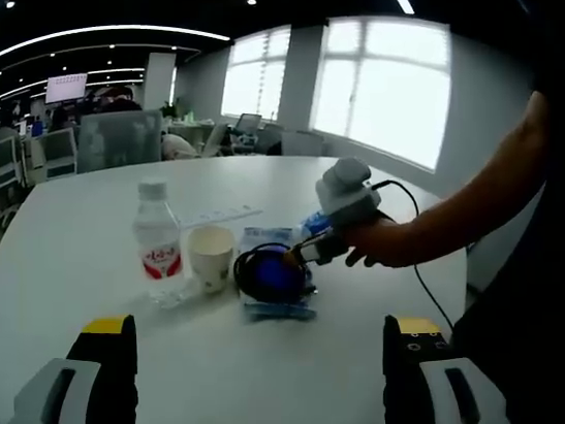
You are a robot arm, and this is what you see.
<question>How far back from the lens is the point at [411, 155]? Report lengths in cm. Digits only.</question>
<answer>206.9</answer>
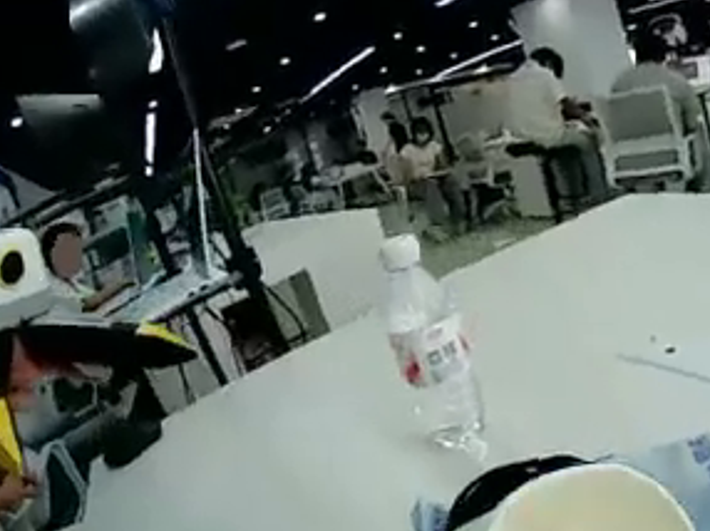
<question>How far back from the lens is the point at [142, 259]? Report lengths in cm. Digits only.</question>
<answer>179.6</answer>
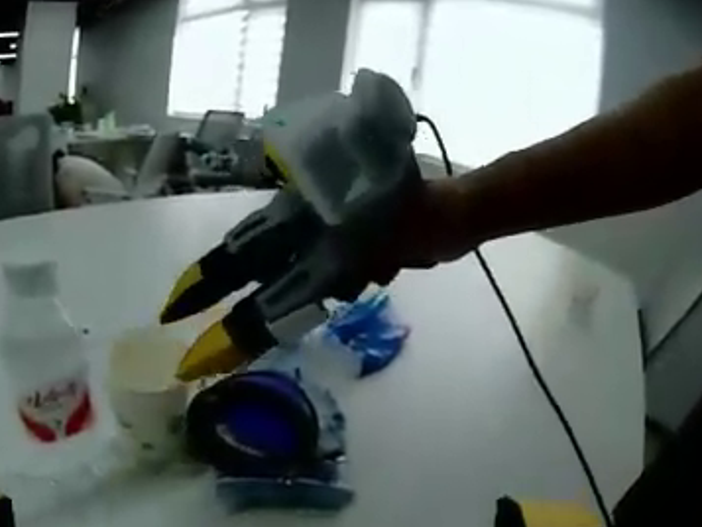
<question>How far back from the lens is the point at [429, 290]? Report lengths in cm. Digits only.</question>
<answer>68.6</answer>
